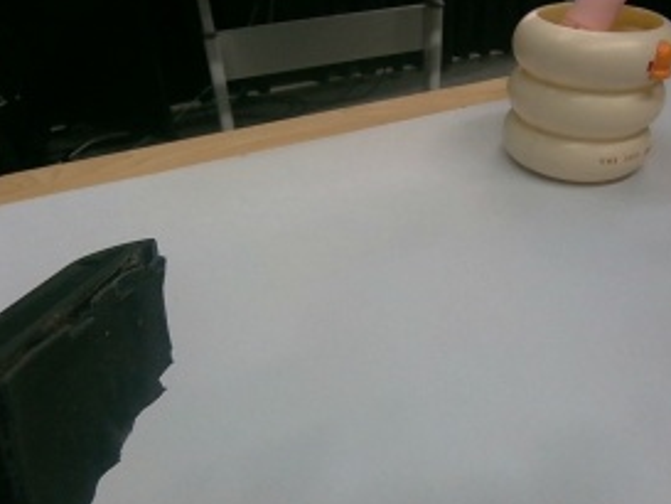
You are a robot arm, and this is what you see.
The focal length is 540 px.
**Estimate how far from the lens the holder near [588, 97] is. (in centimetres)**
31.3

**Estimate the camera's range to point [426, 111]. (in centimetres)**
50.0

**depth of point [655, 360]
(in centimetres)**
22.7

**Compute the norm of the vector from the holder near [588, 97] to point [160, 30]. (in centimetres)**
167.2

